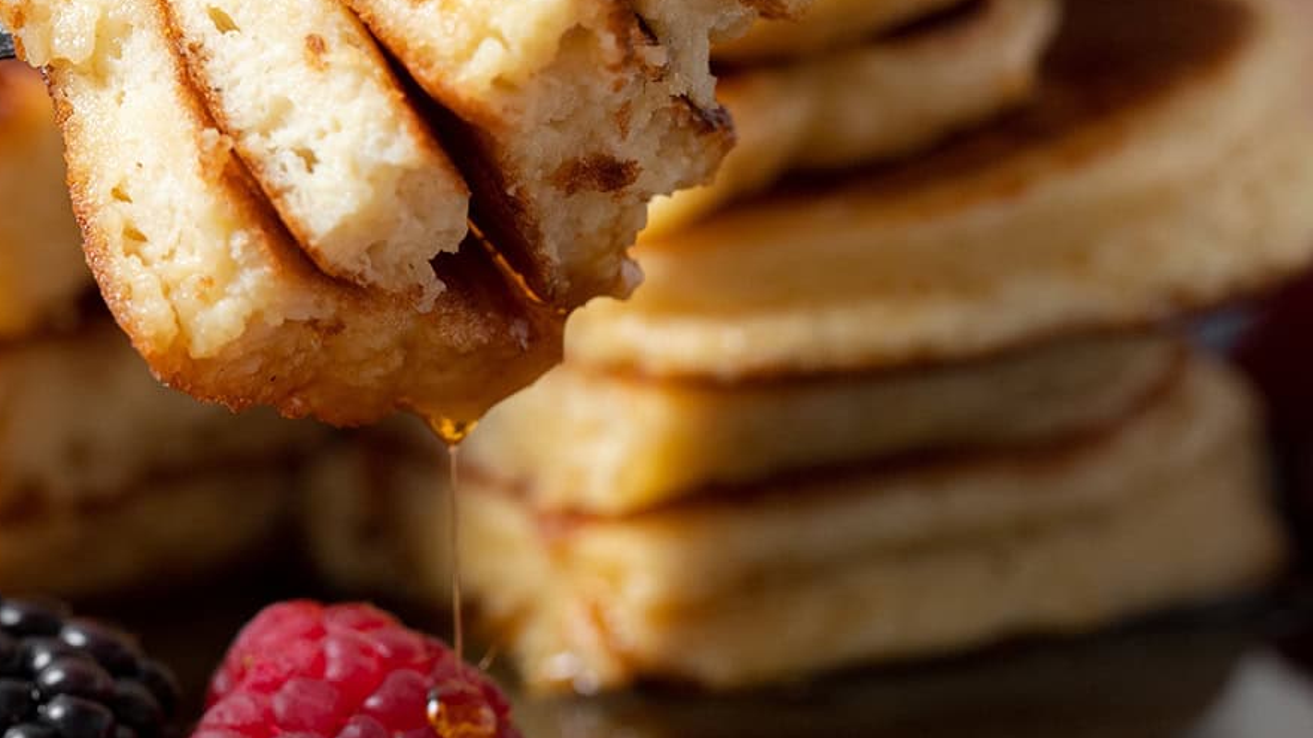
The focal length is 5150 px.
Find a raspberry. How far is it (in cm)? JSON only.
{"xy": [352, 704], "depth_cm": 34.9}
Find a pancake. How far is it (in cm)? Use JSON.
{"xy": [829, 550], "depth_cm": 39.6}
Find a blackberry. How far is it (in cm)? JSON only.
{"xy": [14, 683], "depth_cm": 35.4}
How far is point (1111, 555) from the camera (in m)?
0.406
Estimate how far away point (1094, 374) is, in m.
0.410
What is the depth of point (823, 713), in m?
0.389
